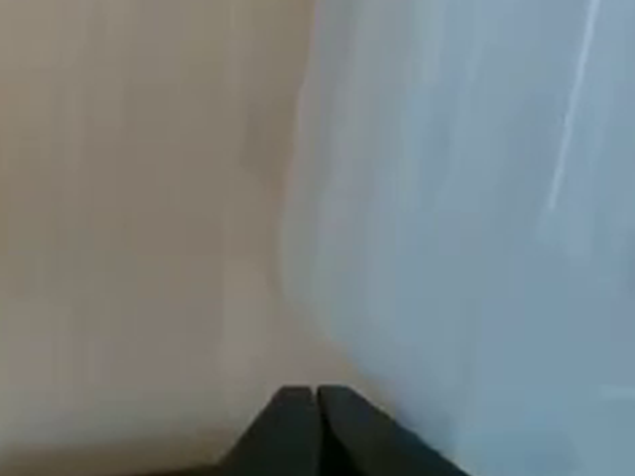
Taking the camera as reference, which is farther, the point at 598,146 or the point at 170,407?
the point at 598,146

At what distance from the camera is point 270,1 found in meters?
0.178

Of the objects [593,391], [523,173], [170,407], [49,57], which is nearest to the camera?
[49,57]

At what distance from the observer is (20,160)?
0.162 metres

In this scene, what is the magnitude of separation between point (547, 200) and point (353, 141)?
54 millimetres

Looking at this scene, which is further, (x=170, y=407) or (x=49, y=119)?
(x=170, y=407)

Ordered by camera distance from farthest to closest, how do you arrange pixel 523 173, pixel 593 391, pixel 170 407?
pixel 593 391, pixel 523 173, pixel 170 407

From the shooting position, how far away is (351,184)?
192 mm

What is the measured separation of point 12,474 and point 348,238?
0.086 m

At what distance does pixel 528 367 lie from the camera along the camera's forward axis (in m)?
0.222

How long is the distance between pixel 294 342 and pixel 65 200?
0.059 metres

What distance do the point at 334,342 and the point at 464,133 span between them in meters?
0.055

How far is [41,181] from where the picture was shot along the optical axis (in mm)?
164

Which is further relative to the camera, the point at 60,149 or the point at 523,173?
the point at 523,173

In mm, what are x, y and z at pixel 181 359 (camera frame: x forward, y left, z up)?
(183, 29, -26)

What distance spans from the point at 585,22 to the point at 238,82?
86 mm

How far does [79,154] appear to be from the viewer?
16.6 centimetres

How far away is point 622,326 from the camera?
0.232 metres

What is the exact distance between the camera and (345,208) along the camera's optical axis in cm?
19.2

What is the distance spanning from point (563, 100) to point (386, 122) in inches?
1.86

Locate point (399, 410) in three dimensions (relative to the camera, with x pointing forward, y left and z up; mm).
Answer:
(207, -19, -41)

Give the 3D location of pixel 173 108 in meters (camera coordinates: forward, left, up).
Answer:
(0.173, 0.029, 0.026)

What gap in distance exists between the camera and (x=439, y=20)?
19.5 centimetres
